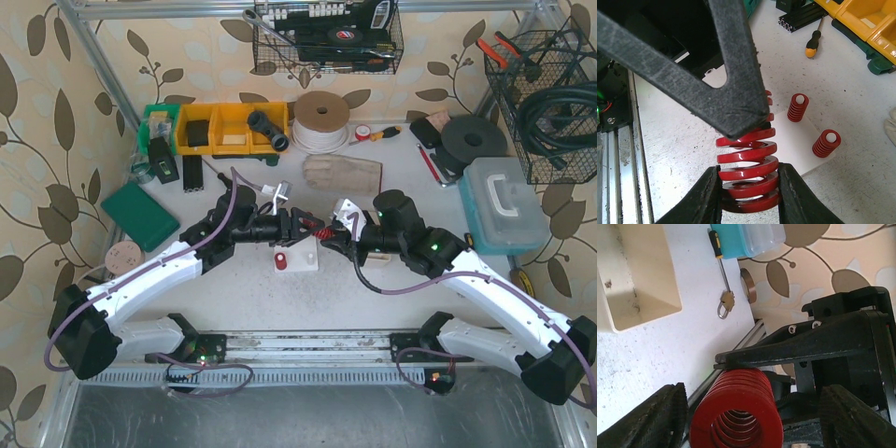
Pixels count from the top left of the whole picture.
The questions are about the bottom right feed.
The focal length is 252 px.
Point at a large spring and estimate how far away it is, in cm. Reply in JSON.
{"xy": [736, 417], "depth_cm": 9.9}
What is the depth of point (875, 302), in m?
0.142
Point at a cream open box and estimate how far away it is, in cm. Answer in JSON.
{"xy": [612, 275], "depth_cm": 32.2}
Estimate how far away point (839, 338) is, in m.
0.121
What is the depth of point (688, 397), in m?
0.427
